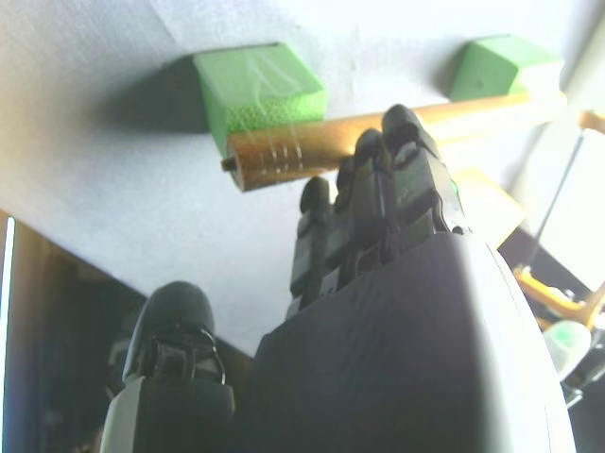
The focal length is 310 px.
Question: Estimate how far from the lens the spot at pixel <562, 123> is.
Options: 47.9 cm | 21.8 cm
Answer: 47.9 cm

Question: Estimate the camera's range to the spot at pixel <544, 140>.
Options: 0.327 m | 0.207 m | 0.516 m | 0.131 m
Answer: 0.516 m

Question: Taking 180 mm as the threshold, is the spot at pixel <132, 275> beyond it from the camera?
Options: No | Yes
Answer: Yes

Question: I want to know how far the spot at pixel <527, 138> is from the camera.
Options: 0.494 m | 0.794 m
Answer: 0.494 m

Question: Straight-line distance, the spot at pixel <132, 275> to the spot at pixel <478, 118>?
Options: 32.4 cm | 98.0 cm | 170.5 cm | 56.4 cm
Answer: 32.4 cm

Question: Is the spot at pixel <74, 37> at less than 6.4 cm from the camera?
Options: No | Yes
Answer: No

